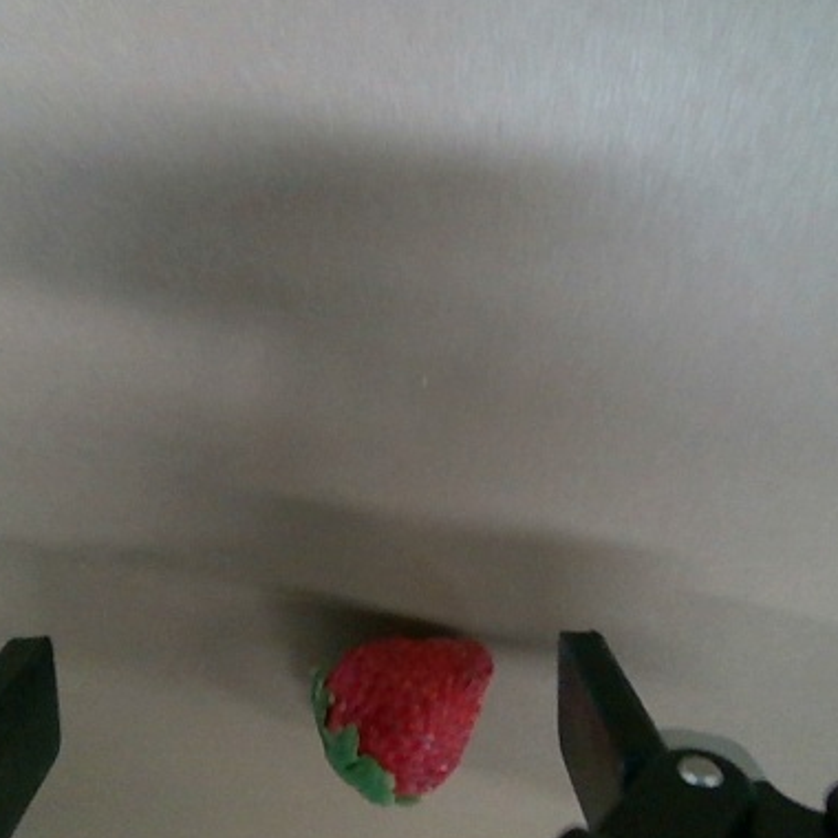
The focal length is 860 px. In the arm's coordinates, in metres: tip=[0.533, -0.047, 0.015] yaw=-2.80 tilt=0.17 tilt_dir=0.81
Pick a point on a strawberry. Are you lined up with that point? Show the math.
Strawberry: at (395, 704)
Going straight down, the gripper lands at: (330, 590)
Gap right in the image ≈ 0.016 m
Gap up in the image ≈ -0.011 m
Image right, in the arm's axes = (cos(yaw), sin(yaw)) = (cos(-2.80), sin(-2.80)) = (-0.942, -0.335)
Image up, in the arm's axes = (-sin(yaw), cos(yaw)) = (0.335, -0.942)
Move = gap right × image right + gap up × image up = 0.016 × (-0.942, -0.335) + (-0.011) × (0.335, -0.942) = (-0.019, 0.005) m
Goal = tip + move = (0.533, -0.047) + (-0.019, 0.005) = (0.514, -0.042) m
Length of the move = √((-0.019)² + 0.005²) = 0.01965 m
Lined up (within 0.02 m)? 0.01965 < 0.02, so yes
